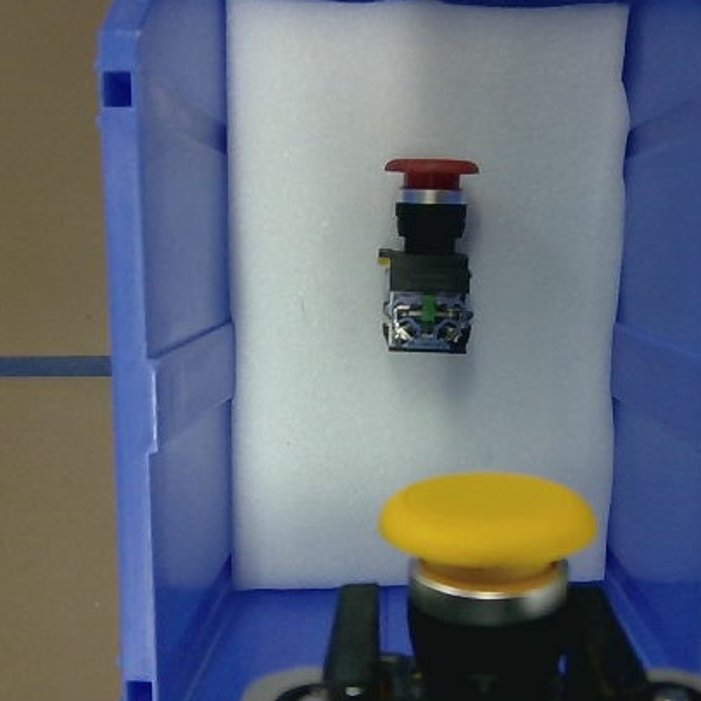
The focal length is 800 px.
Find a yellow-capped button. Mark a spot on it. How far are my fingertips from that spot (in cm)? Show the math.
Where the fingertips would meet: pixel (482, 629), depth: about 16.0 cm
Yellow-capped button: pixel (498, 522), depth: about 14.9 cm
Ahead = object depth - fingertip depth = 14.9 - 16.0 = -1.1 cm
Right of the fingertips: about 0.2 cm
Down from the fingertips: about -2.4 cm
Straight-line distance = sqrt(ahead^2 + right^2 + down^2) = sqrt((-1.1)^2 + 0.2^2 + (-2.4)^2) = 2.6 cm
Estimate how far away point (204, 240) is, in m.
0.312
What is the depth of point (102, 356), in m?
0.377
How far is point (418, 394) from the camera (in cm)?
35.2
